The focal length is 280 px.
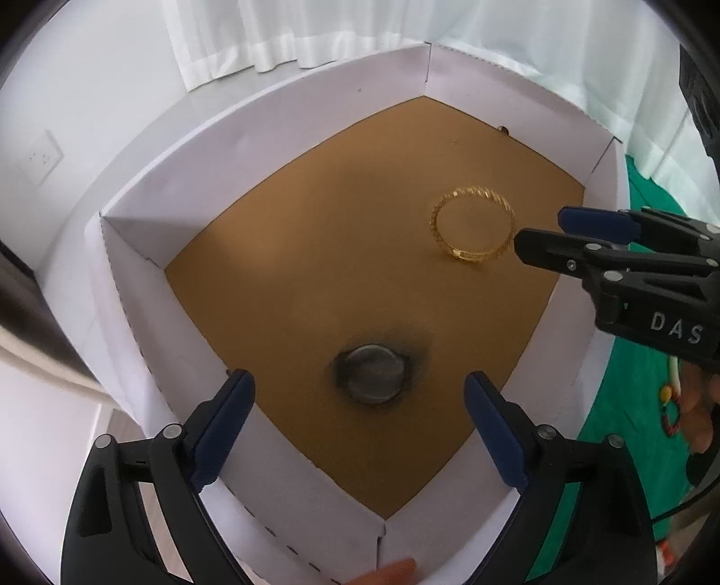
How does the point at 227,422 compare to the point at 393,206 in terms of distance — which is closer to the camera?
the point at 227,422

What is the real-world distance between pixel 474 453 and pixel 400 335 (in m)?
0.091

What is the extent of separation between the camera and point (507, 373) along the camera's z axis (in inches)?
6.67

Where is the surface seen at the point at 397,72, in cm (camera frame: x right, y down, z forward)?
(5.2, -29.7, 27.2)

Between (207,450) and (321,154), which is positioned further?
(321,154)

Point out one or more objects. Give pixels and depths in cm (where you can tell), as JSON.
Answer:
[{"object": "gold bangle", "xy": [472, 229]}, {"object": "white-walled box", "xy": [279, 149], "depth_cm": 24.5}, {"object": "dark wristwatch", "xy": [373, 374], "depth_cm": 17.0}]

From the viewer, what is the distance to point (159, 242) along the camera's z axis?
0.200m

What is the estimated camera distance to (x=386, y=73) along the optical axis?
264 mm

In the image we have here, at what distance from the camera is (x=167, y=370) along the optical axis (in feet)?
0.370

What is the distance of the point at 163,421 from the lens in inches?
3.41

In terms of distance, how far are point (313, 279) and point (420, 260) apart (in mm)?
82

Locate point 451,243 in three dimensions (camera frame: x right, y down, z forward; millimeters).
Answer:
(77, -46, 216)

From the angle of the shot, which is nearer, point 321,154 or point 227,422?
point 227,422

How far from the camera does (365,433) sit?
15.7 centimetres

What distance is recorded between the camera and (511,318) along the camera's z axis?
186 mm

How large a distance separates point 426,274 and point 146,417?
0.198m

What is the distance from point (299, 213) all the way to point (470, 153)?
21.0 centimetres

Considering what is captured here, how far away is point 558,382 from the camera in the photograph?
0.361ft
